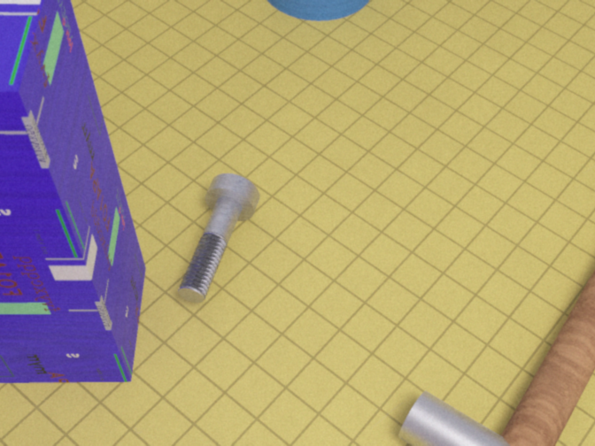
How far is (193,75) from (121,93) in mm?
50

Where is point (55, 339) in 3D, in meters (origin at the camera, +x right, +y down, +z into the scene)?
(-0.116, 0.056, 0.401)

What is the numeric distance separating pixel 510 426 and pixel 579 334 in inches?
2.52

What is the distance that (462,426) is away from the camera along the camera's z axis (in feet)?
1.30

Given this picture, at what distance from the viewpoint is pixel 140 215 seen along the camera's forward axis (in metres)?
0.51

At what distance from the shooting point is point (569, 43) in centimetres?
59.5

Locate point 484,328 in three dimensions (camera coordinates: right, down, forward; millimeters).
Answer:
(105, 59, 458)

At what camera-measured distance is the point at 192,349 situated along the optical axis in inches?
17.78

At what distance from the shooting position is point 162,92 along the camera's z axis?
1.855 ft

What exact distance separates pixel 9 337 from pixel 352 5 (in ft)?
1.14

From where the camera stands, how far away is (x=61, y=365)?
0.42m

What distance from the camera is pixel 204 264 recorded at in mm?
459

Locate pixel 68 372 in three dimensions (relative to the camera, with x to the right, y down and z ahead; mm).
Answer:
(-118, 77, 430)

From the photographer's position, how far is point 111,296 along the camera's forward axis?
0.39m

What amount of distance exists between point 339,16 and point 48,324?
33.1 centimetres

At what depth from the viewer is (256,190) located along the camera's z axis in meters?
0.49
